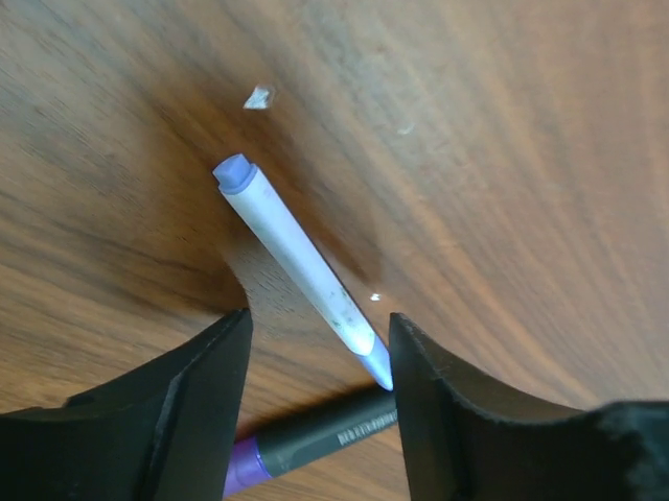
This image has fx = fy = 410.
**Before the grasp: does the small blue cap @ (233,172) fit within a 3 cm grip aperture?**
Yep.

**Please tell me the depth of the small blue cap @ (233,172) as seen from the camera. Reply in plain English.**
Roughly 11.7 cm from the viewpoint.

